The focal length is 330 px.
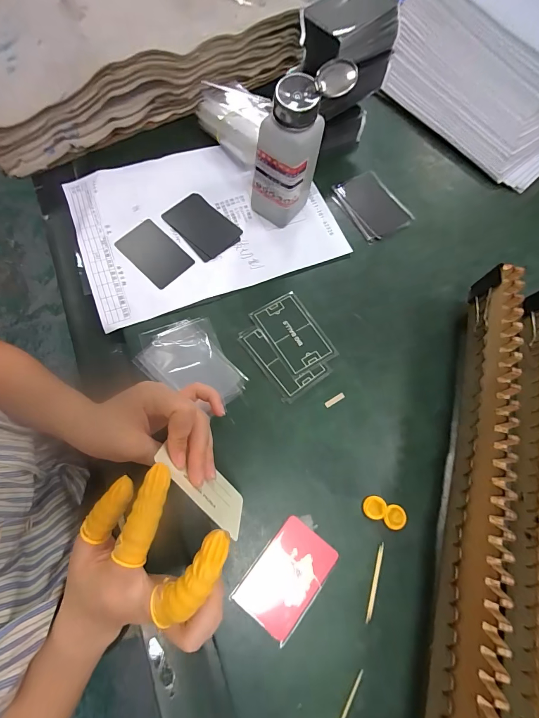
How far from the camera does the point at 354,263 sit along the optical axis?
1.312 feet

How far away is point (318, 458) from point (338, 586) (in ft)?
0.361

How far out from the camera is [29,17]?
1.230ft

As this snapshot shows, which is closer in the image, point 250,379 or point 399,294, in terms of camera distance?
point 250,379

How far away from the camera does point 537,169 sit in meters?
0.479

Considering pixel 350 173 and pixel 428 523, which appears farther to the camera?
pixel 350 173

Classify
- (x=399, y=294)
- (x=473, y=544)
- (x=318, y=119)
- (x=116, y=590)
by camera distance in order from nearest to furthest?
(x=116, y=590)
(x=473, y=544)
(x=318, y=119)
(x=399, y=294)

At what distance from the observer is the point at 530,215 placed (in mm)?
456

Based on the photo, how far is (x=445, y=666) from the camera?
240mm

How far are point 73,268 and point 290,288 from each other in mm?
264

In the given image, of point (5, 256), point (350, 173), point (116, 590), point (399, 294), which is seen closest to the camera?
point (116, 590)

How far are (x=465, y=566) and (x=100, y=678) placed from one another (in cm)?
107.0

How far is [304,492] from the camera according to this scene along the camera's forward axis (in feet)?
1.000

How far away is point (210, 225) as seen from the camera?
40.3cm

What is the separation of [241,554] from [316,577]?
0.069 meters

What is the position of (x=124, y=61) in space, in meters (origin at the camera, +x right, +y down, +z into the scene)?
(-0.166, -0.327, 0.370)

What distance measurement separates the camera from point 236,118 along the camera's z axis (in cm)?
41.5

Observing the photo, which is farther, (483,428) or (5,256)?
(5,256)

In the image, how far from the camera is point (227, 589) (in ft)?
0.877

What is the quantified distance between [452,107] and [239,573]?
59.7cm

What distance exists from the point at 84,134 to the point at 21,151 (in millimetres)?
76

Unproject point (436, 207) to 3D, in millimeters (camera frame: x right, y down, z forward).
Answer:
(201, -184, 445)

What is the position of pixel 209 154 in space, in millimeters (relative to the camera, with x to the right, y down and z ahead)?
(-84, -264, 440)
